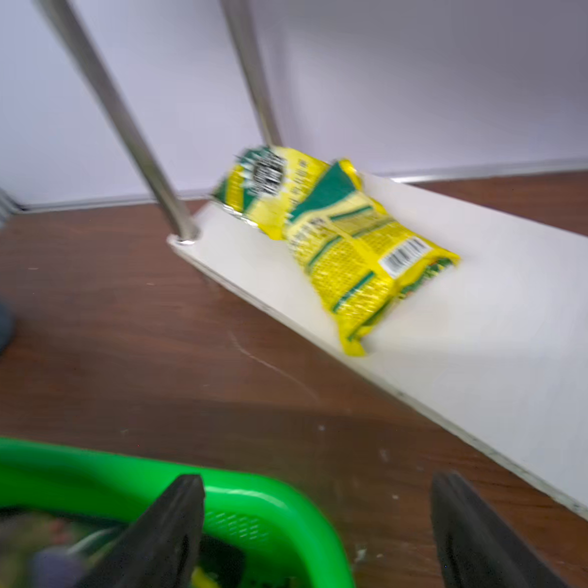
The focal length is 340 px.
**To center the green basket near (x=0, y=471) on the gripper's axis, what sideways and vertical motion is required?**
Left by 212 millimeters; down by 119 millimeters.

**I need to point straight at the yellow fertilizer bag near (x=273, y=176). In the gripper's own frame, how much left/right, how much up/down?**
Left by 26 millimeters; up by 42 millimeters.

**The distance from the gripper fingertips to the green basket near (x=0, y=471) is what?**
263 millimeters.

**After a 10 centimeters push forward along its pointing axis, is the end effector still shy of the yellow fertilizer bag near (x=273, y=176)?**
Yep.

